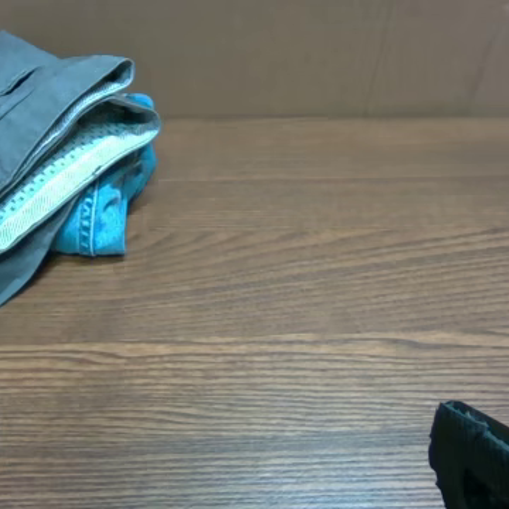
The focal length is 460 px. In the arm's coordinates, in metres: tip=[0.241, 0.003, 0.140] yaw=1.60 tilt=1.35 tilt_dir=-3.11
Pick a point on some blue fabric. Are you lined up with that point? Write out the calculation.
Blue fabric: pixel (91, 235)
Spot straight below the gripper: below the image
Gap right in the image ≈ -0.097 m
Gap up in the image ≈ 0.238 m
Image right, in the arm's axes = (cos(yaw), sin(yaw)) = (cos(1.60), sin(1.60)) = (-0.029, 1.000)
Image up, in the arm's axes = (-sin(yaw), cos(yaw)) = (-1.000, -0.029)
Move = gap right × image right + gap up × image up = -0.097 × (-0.029, 1.000) + 0.238 × (-1.000, -0.029) = (-0.235, -0.104) m
New position = tip + move = (0.241, 0.003) + (-0.235, -0.104) = (0.006, -0.101) m
Length of the move = √((-0.235)² + (-0.104)²) = 0.257 m
Lined up (within 0.02 m)? 0.257 ≥ 0.02, so no
